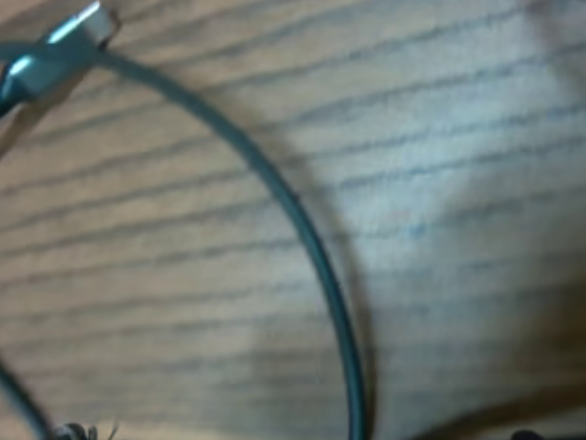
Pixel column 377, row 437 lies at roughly 13.5 centimetres from the camera.
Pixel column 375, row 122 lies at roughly 13.4 centimetres from the camera.
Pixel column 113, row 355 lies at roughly 15.8 centimetres from the camera.
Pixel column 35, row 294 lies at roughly 16.6 centimetres from the camera.
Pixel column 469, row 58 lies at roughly 12.7 centimetres from the camera.
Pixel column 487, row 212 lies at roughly 12.6 centimetres from the camera.
